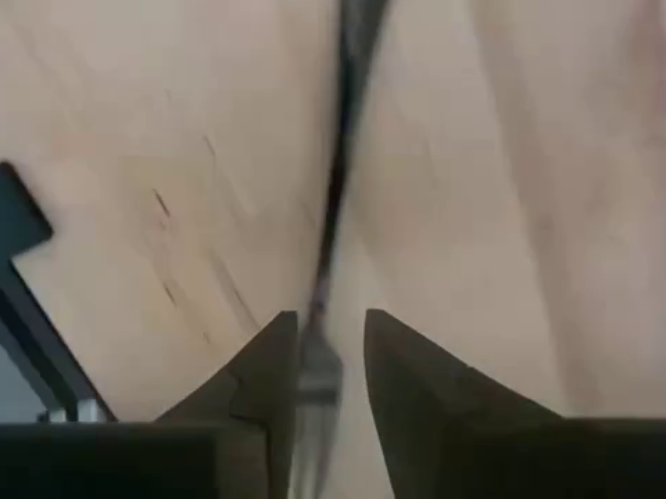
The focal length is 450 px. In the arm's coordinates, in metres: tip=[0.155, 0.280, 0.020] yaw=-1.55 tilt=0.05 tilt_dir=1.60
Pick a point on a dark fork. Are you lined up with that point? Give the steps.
Dark fork: at (329, 244)
Spot straight below the gripper: (331, 276)
Gap right in the image ≈ -0.001 m
Gap up in the image ≈ 0.010 m
Image right, in the arm's axes = (cos(yaw), sin(yaw)) = (cos(-1.55), sin(-1.55)) = (0.021, -1.000)
Image up, in the arm's axes = (-sin(yaw), cos(yaw)) = (1.000, 0.021)
Move = gap right × image right + gap up × image up = -0.001 × (0.021, -1.000) + 0.010 × (1.000, 0.021) = (0.010, 0.001) m
Target = tip + move = (0.155, 0.280) + (0.010, 0.001) = (0.165, 0.281) m
Length of the move = √(0.010² + 0.001²) = 0.010 m
Lined up (within 0.02 m)? 0.010 < 0.02, so yes
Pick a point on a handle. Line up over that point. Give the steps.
Handle: at (336, 165)
Spot straight below the gripper: (331, 276)
Gap right in the image ≈ 0.000 m
Gap up in the image ≈ 0.034 m
Image right, in the arm's axes = (cos(yaw), sin(yaw)) = (cos(-1.55), sin(-1.55)) = (0.021, -1.000)
Image up, in the arm's axes = (-sin(yaw), cos(yaw)) = (1.000, 0.021)
Move = gap right × image right + gap up × image up = 0.000 × (0.021, -1.000) + 0.034 × (1.000, 0.021) = (0.034, 0.001) m
Target = tip + move = (0.155, 0.280) + (0.034, 0.001) = (0.189, 0.281) m
Length of the move = √(0.034² + 0.001²) = 0.034 m
Already lined up (within 0.02 m)? 0.034 ≥ 0.02, so no
